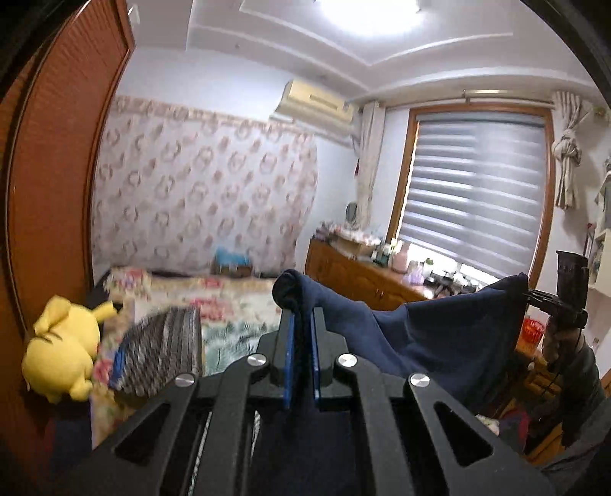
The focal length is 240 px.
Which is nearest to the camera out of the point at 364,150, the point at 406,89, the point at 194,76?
the point at 194,76

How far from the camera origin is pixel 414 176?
2059mm

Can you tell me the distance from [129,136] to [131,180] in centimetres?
40.2

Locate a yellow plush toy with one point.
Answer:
(63, 355)

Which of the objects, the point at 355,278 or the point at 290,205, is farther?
the point at 290,205

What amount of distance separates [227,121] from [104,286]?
1712 mm

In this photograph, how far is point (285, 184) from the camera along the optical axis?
2.31 meters

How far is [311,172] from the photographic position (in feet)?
7.89

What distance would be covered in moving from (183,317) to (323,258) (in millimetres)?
2012

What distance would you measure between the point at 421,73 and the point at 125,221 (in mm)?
2954

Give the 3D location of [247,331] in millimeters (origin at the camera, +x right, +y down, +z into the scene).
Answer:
(-251, 348, 993)

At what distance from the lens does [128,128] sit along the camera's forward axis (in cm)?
139.1

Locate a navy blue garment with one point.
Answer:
(420,336)

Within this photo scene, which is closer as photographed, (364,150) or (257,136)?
(257,136)

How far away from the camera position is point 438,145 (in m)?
1.79

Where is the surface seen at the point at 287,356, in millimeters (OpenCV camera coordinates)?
(-6, 37, 79)

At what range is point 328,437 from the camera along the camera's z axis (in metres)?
0.09

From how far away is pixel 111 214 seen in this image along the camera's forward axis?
5.061ft

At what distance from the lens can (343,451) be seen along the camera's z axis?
0.09 metres
